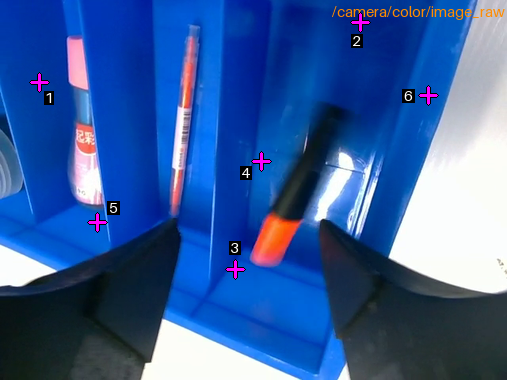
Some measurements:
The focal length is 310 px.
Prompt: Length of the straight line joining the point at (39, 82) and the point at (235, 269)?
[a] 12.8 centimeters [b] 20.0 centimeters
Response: [b]

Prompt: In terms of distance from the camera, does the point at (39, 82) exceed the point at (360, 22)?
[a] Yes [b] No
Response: [a]

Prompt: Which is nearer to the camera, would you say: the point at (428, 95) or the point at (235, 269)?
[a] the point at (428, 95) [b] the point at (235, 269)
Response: [a]

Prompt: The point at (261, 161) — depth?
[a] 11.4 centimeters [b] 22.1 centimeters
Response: [b]

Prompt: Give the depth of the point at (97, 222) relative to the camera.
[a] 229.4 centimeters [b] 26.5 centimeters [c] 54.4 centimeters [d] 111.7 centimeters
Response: [b]

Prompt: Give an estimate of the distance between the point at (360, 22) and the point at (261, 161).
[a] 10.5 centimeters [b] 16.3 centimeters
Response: [a]

